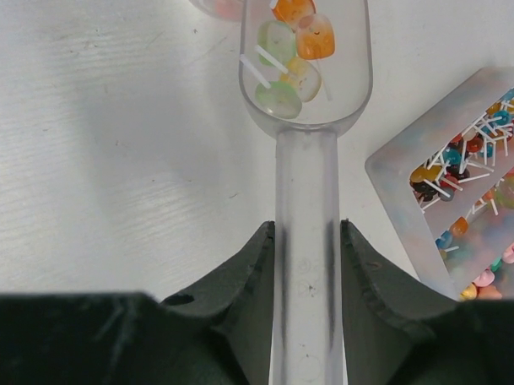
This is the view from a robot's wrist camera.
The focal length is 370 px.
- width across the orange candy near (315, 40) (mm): 16
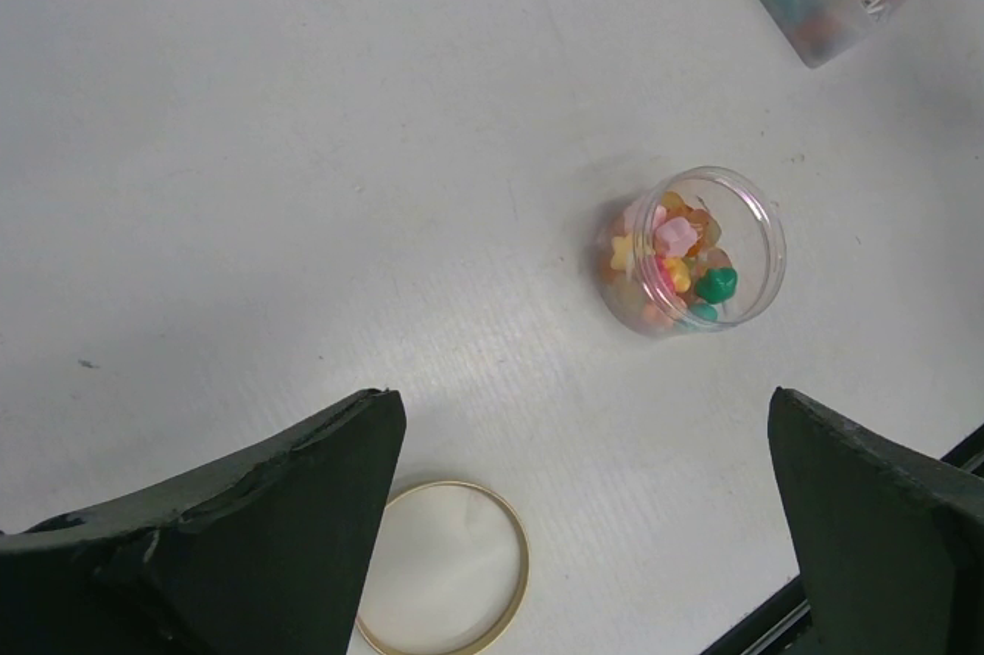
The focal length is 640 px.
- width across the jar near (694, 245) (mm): 97
